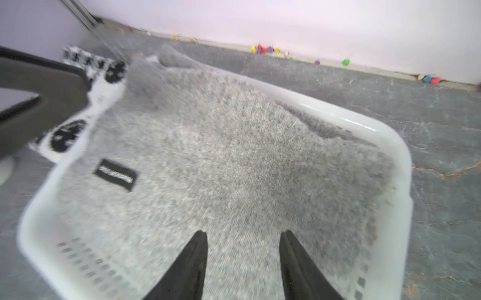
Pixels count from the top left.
<question>how far is the black label near x=119, y=175 in front of gripper along the direction its pointing
Answer in meters.</question>
<answer>Along the tool axis, the black label near x=119, y=175 sits beyond the tool tip by 0.086m.</answer>
<question>So how far away from us is the shallow whitish perforated plastic basket near x=82, y=275 in this picture (meters)?</question>
<answer>The distance between the lens and the shallow whitish perforated plastic basket near x=82, y=275 is 0.165m.</answer>
<question>You're looking through the wrist camera. How would you move to aim straight at the shallow whitish perforated plastic basket near x=82, y=275 (meters)?</question>
<answer>You point straight at the shallow whitish perforated plastic basket near x=82, y=275 after moving 0.159m to the left and 0.091m down.</answer>
<question>Which way to the black label near x=119, y=175 from the tool tip, left or right?</question>
<answer>The black label near x=119, y=175 lies to the gripper's left.</answer>
